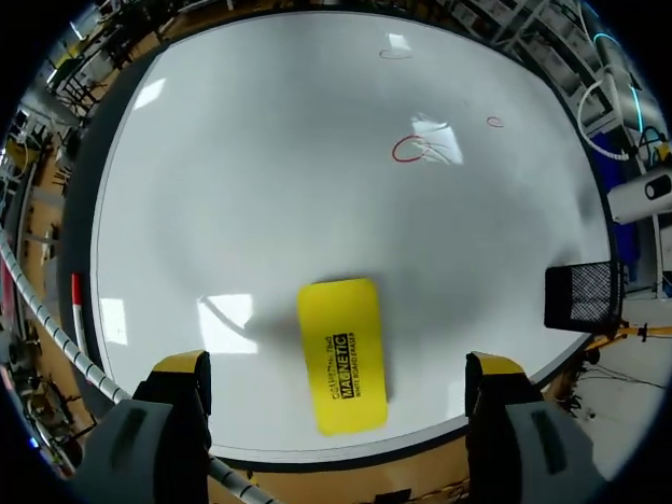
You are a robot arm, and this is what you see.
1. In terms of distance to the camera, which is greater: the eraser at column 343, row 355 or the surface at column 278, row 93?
surface at column 278, row 93
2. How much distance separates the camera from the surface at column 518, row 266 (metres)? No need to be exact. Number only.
0.17
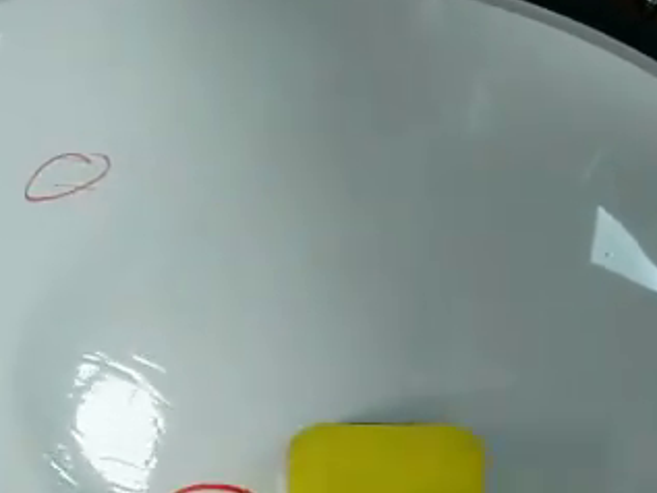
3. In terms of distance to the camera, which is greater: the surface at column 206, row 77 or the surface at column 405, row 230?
surface at column 206, row 77
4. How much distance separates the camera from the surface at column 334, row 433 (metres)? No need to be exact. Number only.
0.09
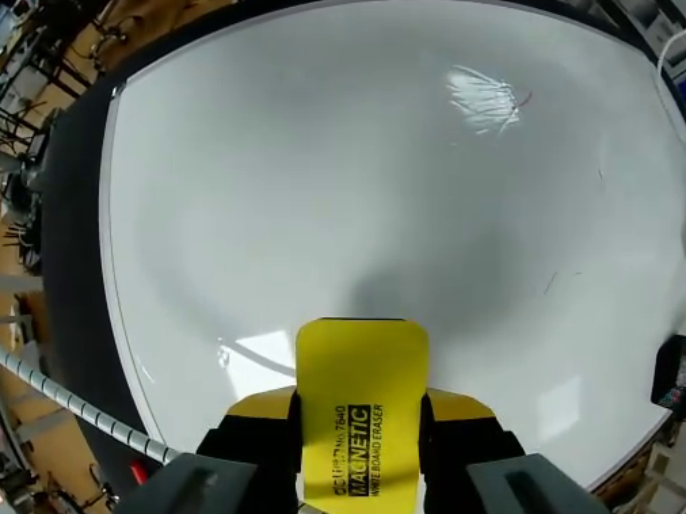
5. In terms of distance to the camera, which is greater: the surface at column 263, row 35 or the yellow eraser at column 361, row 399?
surface at column 263, row 35
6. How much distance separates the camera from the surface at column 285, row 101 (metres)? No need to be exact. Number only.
0.19
